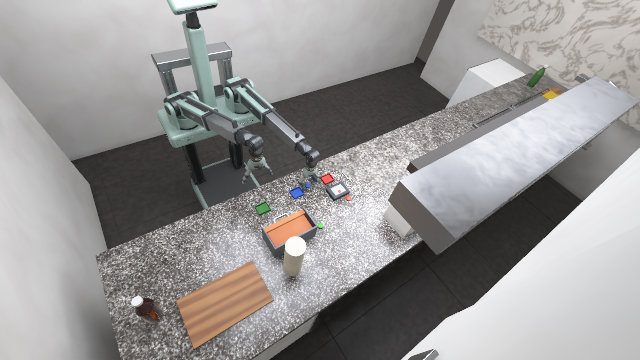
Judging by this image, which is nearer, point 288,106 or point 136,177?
point 136,177

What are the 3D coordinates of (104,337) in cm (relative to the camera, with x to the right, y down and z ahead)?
(-114.1, 83.4, 152.5)

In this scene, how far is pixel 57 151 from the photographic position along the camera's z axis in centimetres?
210.5

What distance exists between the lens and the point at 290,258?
1.229 m

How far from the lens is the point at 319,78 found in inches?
146.96

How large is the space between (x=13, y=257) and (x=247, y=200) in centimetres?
93.7

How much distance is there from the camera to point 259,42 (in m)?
2.890

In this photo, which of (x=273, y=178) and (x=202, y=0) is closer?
(x=202, y=0)

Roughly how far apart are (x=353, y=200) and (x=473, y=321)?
1369 millimetres

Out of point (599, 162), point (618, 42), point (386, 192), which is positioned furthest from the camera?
point (599, 162)

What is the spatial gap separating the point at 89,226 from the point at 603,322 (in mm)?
2638

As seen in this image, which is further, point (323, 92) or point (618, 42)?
point (323, 92)

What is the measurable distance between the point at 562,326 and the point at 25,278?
1.600 m

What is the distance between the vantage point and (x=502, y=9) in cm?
316.3

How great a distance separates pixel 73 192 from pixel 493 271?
11.235 ft

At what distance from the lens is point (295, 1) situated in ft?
9.168

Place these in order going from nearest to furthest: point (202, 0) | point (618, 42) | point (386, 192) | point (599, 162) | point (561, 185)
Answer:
point (202, 0)
point (386, 192)
point (618, 42)
point (599, 162)
point (561, 185)

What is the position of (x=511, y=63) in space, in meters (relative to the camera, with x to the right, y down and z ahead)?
(2.221, -1.351, 3.340)

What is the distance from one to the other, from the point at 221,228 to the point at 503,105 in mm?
2594

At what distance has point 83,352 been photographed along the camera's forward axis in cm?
126.5

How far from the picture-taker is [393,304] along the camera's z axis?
2.274 metres

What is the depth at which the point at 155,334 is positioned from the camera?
117.7 centimetres

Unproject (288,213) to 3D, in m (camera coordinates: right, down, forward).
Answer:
(-0.176, 0.187, 1.608)
